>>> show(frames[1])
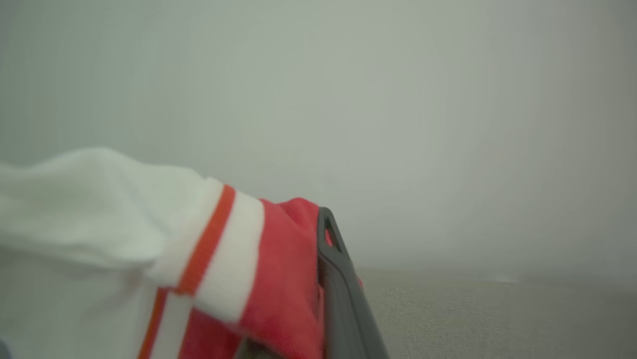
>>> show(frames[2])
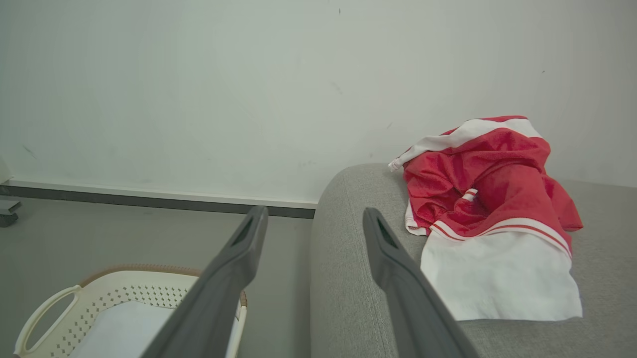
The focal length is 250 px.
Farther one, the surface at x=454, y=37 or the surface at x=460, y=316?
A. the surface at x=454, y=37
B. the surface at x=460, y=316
A.
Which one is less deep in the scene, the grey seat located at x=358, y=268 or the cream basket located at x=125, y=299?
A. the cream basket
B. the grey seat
B.
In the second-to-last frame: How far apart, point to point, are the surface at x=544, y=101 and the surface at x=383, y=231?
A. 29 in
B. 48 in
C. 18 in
C.
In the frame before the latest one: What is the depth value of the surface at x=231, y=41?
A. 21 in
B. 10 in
A.
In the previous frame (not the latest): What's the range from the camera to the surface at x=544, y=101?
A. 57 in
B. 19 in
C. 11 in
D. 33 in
B.
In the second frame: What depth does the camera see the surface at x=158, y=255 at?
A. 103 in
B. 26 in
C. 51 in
B.
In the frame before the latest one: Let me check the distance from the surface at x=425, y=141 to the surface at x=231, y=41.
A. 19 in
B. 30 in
A.
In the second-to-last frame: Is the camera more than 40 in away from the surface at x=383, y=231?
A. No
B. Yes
A.
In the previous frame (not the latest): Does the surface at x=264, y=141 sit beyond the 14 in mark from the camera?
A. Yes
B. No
A.
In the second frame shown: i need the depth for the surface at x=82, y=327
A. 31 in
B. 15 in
B.
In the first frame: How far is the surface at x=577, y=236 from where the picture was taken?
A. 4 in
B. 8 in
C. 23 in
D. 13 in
C.
